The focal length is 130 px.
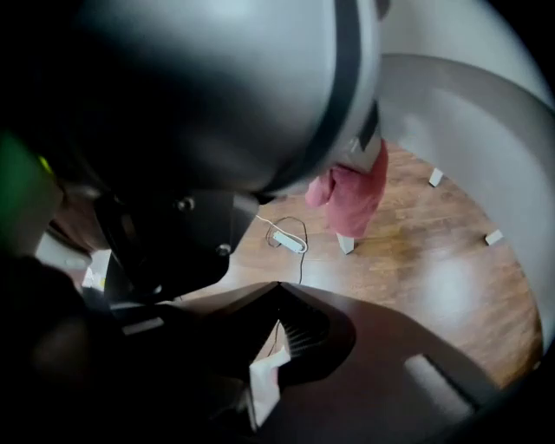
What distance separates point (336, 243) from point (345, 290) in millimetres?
257

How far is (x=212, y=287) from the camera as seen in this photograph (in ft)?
3.215

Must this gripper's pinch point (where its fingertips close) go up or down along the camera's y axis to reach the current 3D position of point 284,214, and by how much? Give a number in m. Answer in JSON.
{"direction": "up", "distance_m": 0.078}

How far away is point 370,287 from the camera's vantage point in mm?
506

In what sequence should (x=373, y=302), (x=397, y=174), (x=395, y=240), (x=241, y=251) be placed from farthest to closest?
(x=241, y=251), (x=397, y=174), (x=395, y=240), (x=373, y=302)

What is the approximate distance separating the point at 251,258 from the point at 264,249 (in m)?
0.135

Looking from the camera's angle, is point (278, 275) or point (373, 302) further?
point (278, 275)

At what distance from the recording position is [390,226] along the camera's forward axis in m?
0.580

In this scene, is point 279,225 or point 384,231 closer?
point 384,231

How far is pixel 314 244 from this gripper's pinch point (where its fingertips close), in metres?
0.688

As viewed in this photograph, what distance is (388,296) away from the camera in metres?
0.443

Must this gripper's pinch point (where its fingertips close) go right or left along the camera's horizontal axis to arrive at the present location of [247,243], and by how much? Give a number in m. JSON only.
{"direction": "left", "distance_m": 0.263}

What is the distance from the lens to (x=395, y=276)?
0.467 m

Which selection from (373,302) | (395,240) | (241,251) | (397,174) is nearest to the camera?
(373,302)

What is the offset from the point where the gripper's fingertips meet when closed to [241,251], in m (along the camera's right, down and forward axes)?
(-0.312, 0.221, 0.901)

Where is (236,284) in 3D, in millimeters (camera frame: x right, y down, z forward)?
(-333, 493, 882)

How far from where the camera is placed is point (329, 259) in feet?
2.204

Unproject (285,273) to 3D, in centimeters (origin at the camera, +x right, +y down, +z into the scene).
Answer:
(2.8, 33.7, 75.2)

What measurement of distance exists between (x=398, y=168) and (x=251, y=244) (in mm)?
1216

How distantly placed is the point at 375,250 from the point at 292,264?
466 mm

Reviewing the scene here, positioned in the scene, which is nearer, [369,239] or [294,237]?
[369,239]

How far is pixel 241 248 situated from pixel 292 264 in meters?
0.476

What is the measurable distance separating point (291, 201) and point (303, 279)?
1.881 ft

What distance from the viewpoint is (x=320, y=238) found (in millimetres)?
757

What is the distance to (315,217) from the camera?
0.842 metres

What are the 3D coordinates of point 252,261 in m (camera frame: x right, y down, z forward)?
(-0.207, 0.318, 0.913)

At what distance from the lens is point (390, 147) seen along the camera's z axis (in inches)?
30.74
